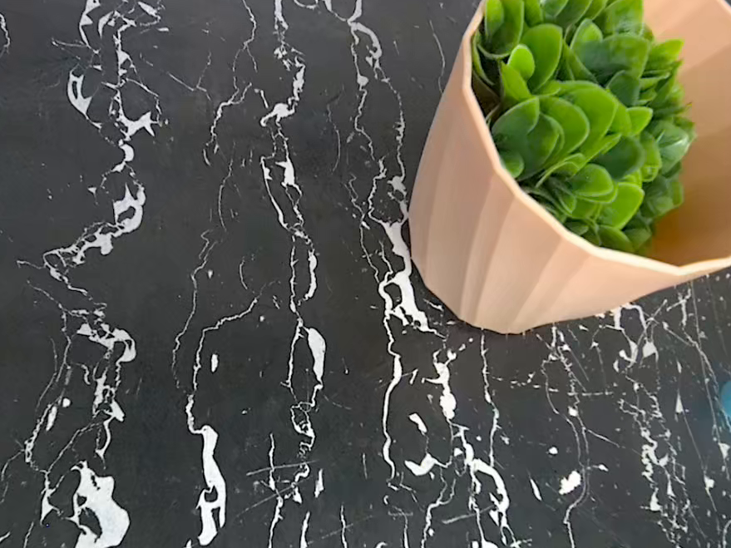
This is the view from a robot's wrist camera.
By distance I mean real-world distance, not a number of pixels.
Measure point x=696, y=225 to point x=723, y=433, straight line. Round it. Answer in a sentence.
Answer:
I'd say 14 centimeters.
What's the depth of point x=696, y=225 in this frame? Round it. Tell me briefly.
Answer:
Maybe 25 centimeters.
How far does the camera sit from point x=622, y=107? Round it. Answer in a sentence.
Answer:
It's roughly 21 centimeters from the lens.
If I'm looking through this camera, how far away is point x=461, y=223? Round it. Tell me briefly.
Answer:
About 24 centimeters.
